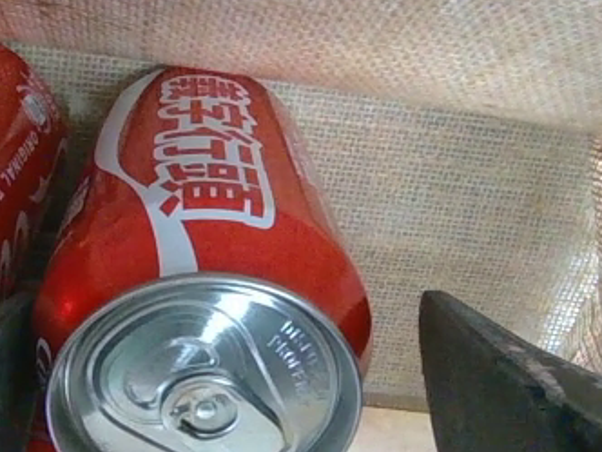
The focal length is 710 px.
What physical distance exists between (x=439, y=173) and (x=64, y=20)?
0.400ft

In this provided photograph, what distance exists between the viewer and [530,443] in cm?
9.4

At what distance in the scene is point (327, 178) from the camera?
223mm

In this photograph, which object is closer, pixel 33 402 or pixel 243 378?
pixel 243 378

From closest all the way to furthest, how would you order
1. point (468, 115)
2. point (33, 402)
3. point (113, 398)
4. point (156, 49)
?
point (113, 398) → point (33, 402) → point (156, 49) → point (468, 115)

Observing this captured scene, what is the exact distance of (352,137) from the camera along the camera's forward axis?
217 mm

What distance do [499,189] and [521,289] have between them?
38 mm

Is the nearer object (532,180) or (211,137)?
(211,137)

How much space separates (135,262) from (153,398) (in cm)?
2.2

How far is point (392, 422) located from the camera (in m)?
0.258

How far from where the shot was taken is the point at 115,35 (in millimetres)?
166

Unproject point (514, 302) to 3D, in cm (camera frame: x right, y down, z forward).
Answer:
(7.2, 2.6, 24.9)

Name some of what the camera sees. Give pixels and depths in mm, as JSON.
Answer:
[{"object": "cans", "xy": [200, 322], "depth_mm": 107}]

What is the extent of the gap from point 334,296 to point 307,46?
0.065 metres

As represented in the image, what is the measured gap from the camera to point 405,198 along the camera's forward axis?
22.9cm

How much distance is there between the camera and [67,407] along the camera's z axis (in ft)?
0.368

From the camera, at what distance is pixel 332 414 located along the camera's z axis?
0.402 feet

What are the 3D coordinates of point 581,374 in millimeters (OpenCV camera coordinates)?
(39, 21, 102)
